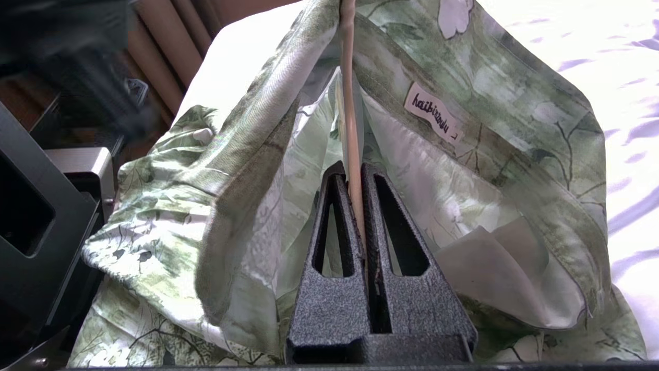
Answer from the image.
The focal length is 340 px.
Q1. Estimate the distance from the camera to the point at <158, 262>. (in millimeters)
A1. The depth is 333 mm.

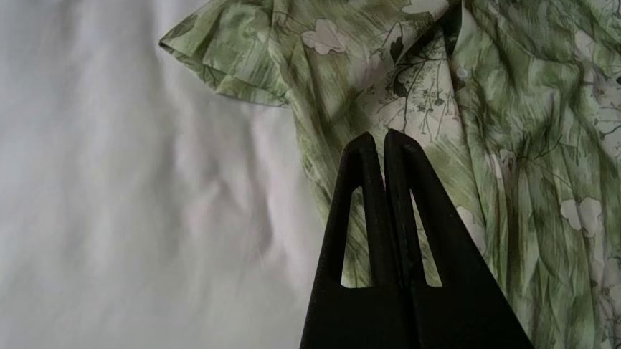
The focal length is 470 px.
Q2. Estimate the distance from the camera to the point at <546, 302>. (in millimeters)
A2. The depth is 367 mm.

